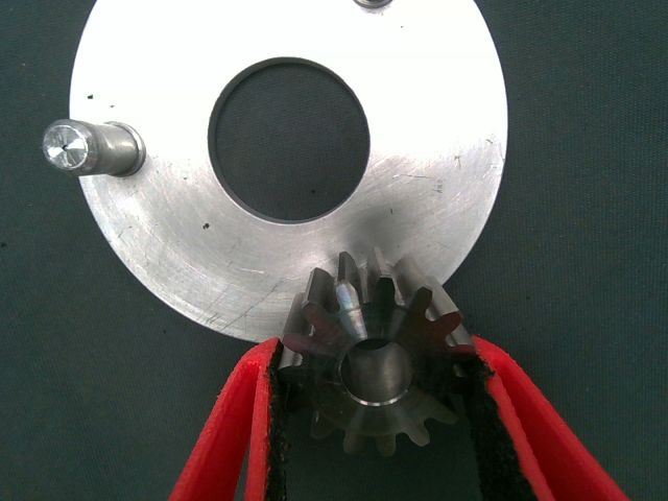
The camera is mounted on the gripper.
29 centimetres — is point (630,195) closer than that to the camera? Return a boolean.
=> True
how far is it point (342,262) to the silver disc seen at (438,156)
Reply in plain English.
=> ~5.1 centimetres
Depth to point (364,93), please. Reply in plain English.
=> About 12.3 centimetres.
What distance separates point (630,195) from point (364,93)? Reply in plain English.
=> About 9.7 centimetres, straight-line.
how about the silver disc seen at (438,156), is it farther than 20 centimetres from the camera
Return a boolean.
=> False
